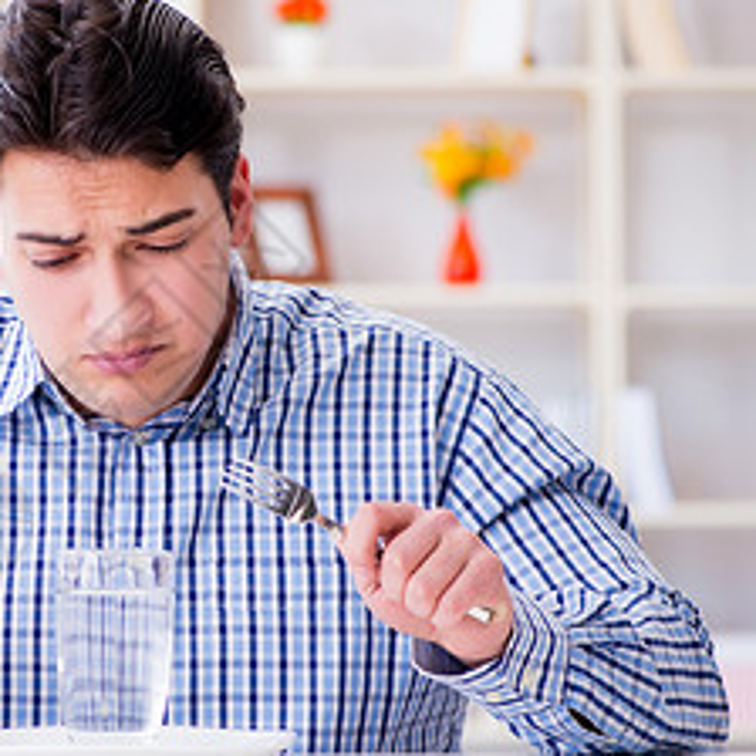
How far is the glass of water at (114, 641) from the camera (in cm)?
133.9
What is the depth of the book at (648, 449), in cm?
356.2
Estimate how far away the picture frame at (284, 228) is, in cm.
368.9
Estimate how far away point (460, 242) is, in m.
3.615
